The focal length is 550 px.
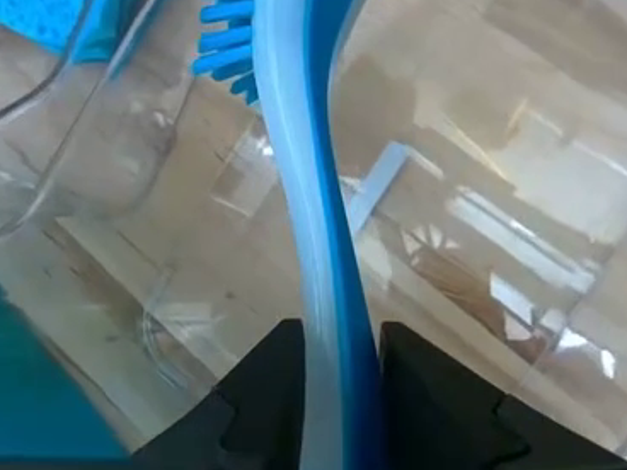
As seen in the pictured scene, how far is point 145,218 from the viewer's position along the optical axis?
0.257m

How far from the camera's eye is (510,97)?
0.222 m

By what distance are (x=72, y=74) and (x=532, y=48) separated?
0.214m

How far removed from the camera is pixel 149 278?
0.254 m

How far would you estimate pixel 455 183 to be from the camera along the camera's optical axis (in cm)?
22.4

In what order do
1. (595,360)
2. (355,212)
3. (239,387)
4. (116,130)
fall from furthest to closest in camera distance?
(116,130) > (355,212) > (595,360) > (239,387)

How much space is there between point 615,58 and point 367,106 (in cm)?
9.6

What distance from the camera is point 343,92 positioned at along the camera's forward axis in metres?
0.241

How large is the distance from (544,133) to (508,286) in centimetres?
6.1

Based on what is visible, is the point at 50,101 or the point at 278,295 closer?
the point at 278,295

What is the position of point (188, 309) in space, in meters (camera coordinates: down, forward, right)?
(0.034, 0.247, -0.057)

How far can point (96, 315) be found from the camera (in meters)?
0.260

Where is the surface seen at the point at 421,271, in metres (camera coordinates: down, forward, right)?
(0.015, 0.224, 0.043)

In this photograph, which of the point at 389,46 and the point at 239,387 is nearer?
the point at 239,387

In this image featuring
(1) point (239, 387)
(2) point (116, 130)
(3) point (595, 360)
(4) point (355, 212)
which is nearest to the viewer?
(1) point (239, 387)

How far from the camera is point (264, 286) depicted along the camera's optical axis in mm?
239

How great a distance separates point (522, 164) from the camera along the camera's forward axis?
0.715 ft

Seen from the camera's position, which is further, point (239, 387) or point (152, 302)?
point (152, 302)

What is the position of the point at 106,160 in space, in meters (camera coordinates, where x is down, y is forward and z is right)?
(-0.036, 0.266, -0.100)

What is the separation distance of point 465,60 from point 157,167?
5.67 inches

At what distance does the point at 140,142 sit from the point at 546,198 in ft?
0.593

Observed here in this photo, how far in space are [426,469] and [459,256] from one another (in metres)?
0.152

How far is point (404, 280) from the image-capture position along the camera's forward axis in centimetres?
22.5
